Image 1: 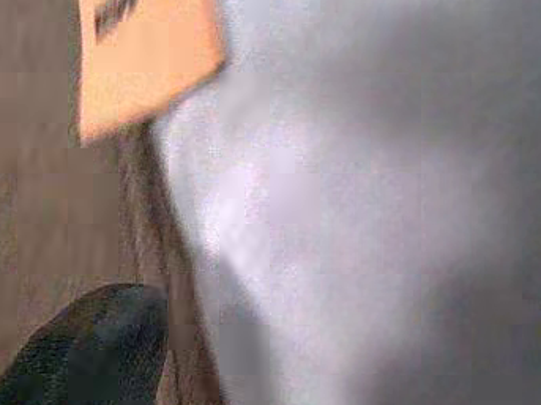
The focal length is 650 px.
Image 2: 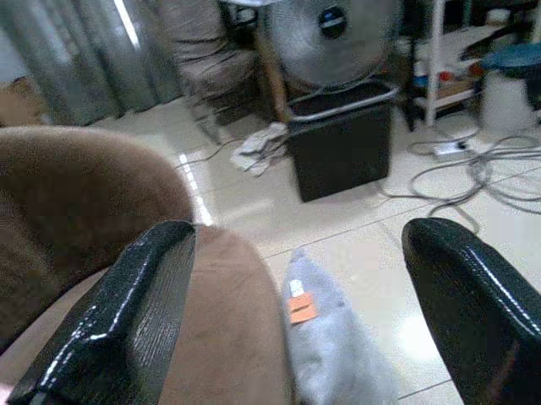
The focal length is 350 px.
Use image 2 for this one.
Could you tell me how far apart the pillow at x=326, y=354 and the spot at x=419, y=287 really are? 442 millimetres
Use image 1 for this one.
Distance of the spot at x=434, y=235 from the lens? 98 millimetres
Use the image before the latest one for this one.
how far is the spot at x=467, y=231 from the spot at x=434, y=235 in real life 5 millimetres
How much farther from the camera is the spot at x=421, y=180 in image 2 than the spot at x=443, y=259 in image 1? 1202 millimetres
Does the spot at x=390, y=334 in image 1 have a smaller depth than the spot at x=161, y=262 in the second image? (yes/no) No
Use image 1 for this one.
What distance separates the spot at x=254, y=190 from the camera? 112 millimetres
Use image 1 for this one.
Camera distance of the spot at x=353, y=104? 104 millimetres
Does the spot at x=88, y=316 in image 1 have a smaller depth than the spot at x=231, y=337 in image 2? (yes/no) Yes
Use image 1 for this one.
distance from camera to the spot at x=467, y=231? 97 millimetres
